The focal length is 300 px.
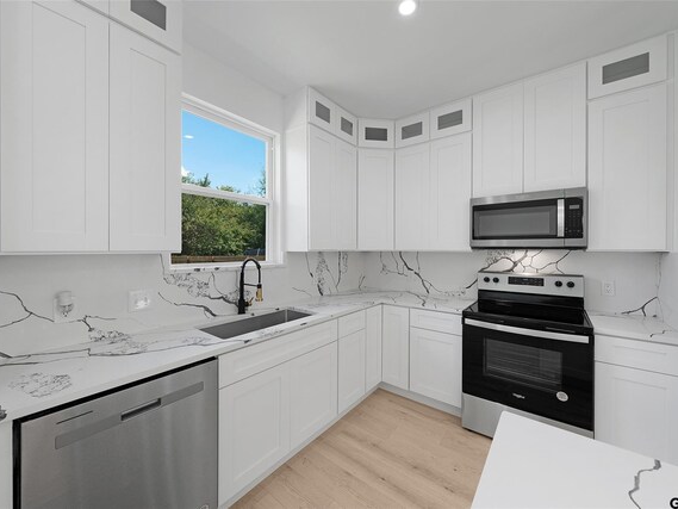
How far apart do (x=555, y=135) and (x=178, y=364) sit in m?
2.80

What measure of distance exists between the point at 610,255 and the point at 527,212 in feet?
2.38

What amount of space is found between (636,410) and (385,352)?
1.70 metres

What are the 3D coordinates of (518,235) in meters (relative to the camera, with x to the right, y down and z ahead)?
(1.39, -0.15, 2.25)

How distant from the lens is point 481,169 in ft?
8.16

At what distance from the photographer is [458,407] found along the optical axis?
238cm

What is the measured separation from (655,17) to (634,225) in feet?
3.96

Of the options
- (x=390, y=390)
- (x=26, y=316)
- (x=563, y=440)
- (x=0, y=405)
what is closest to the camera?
(x=563, y=440)

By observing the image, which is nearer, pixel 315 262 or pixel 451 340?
pixel 451 340

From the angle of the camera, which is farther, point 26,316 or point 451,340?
point 451,340

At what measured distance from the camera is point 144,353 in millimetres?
1407

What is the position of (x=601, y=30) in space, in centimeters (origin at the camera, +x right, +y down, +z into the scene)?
(161, -138, 178)

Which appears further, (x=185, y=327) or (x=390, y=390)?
(x=390, y=390)

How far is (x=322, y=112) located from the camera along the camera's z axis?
8.57 feet

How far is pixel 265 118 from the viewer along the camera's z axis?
98.4 inches

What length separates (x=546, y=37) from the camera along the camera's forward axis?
73.1 inches

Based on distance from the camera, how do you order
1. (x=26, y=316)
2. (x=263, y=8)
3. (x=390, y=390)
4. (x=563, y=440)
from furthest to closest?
1. (x=390, y=390)
2. (x=263, y=8)
3. (x=26, y=316)
4. (x=563, y=440)

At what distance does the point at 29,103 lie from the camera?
1.14m

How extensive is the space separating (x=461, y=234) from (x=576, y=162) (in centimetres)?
93

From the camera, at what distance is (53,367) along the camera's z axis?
126cm

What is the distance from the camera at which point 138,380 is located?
1.23 meters

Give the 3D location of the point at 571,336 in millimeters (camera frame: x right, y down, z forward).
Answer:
(1461, 516, 1828)

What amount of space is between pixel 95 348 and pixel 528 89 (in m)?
3.27
